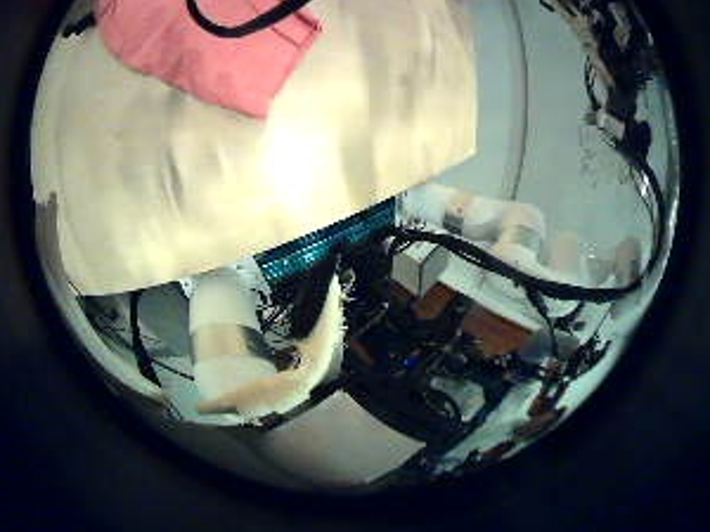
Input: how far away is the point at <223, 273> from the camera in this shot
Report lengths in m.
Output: About 0.241 metres.
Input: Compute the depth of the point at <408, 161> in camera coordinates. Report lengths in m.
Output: Somewhere near 0.300 metres.
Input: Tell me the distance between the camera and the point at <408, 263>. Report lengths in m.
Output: 1.247 metres from the camera.
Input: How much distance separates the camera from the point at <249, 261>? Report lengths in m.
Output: 0.275 metres or so.
